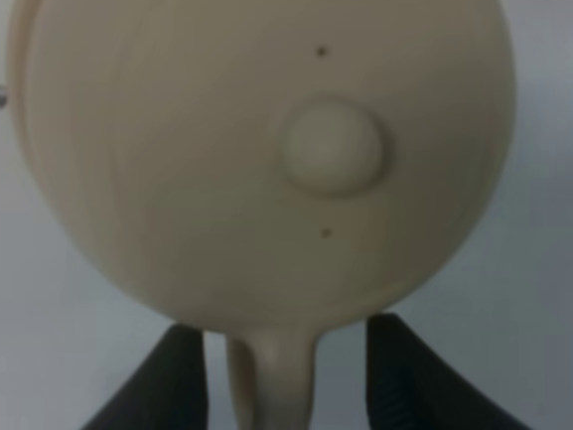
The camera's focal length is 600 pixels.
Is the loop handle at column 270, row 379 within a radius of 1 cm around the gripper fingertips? no
